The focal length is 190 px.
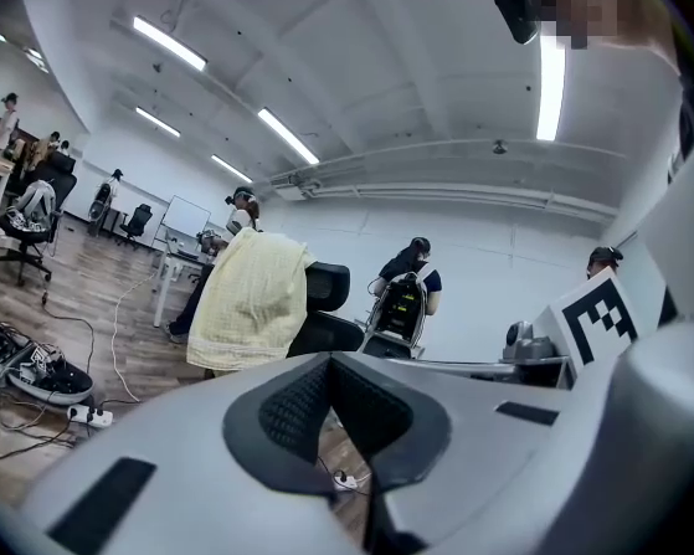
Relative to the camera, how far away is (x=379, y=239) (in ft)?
10.430

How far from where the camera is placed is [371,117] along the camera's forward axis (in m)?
2.431

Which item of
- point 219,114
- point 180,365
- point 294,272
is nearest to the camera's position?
point 294,272

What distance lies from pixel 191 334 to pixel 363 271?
299.7 cm

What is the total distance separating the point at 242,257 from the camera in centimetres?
26.4

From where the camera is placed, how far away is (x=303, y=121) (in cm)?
264.0

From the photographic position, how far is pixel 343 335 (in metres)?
0.475

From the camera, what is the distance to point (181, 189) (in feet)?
11.284

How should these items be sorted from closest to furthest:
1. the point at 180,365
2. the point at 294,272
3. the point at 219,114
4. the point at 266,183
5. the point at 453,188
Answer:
the point at 294,272, the point at 180,365, the point at 453,188, the point at 219,114, the point at 266,183

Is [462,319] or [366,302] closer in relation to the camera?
[462,319]

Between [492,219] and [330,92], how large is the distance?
307.0 cm

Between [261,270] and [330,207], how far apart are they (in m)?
4.050

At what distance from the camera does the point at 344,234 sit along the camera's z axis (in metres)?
3.592

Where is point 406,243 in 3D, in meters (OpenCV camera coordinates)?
(0.953, -0.524, 2.910)

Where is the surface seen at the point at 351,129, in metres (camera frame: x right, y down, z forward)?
(0.141, -2.572, 2.719)

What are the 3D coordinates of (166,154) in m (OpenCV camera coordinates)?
(-4.334, -2.951, 2.770)

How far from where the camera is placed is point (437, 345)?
2.287 m

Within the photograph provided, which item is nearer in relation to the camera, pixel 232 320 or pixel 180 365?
pixel 232 320

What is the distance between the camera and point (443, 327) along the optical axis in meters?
2.317

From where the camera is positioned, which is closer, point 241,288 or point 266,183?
point 241,288

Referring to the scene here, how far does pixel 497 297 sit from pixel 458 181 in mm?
1713

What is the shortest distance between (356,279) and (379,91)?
2.954 metres

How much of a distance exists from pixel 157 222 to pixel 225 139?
2.717m
